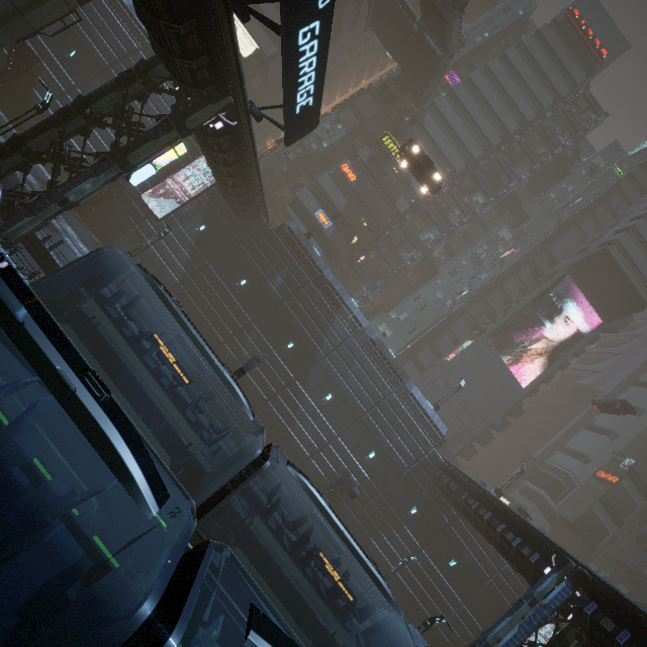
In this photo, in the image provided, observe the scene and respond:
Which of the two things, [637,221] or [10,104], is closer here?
[10,104]

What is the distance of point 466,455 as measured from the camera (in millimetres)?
42875

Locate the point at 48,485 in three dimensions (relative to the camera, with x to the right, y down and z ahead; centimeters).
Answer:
(-397, 234, 466)

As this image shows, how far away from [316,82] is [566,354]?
4491 centimetres

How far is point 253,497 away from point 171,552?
299 inches

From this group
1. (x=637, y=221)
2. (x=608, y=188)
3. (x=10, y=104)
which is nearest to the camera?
(x=10, y=104)

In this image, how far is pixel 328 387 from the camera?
1085 inches

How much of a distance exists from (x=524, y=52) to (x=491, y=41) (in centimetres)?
508

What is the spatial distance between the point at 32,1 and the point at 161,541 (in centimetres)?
2434

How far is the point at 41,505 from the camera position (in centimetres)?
474

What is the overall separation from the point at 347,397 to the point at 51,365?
24.8m

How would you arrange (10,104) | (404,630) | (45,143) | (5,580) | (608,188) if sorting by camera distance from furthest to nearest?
(608,188) → (10,104) → (45,143) → (404,630) → (5,580)

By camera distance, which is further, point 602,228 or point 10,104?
point 602,228

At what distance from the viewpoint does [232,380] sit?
1077 cm

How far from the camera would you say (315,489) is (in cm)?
1097

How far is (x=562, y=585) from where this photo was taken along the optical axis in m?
14.9

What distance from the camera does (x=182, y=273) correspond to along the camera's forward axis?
26.6 m

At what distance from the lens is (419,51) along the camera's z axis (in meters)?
36.2

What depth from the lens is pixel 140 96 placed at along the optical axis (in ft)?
48.4

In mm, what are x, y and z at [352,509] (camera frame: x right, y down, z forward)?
(2410, 15519, 27062)

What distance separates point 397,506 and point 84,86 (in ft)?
144

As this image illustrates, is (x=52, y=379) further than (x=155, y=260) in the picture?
No

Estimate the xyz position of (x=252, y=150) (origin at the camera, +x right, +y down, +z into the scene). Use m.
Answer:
(-3.92, -9.54, 17.80)
